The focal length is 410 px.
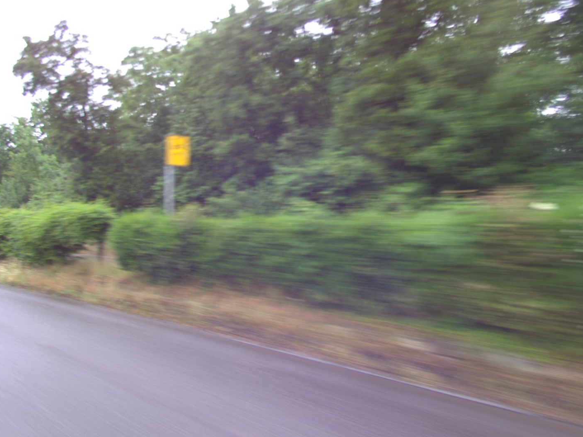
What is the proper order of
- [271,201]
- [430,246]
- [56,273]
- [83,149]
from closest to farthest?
1. [430,246]
2. [56,273]
3. [271,201]
4. [83,149]

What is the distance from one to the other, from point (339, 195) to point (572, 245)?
8.24 meters

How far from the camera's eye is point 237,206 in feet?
49.7

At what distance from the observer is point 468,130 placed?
10.1 m

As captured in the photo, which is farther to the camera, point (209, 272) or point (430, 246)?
point (209, 272)

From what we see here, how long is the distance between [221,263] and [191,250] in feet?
2.31

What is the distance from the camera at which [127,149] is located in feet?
77.3

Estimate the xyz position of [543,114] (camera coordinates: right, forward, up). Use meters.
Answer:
(5.77, 10.00, 2.31)

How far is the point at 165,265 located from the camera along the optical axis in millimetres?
7843

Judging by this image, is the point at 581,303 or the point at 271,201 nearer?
the point at 581,303

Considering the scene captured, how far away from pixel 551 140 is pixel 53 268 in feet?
46.0

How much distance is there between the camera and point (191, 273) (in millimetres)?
7685

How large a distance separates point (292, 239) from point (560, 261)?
3.18 m

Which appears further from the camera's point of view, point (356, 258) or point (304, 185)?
point (304, 185)

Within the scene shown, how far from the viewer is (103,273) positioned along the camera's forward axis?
10076 mm

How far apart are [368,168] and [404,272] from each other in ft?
22.5

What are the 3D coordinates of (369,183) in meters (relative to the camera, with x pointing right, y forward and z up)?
(2.27, 12.29, 1.01)

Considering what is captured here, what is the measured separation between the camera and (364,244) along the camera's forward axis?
531cm

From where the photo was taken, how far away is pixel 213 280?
7437 mm

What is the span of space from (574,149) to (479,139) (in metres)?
4.03

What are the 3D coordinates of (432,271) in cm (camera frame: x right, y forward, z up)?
(158, 480, -59)

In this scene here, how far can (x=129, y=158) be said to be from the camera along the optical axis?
20.9m

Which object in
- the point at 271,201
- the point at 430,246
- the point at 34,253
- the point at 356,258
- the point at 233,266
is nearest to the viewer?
the point at 430,246
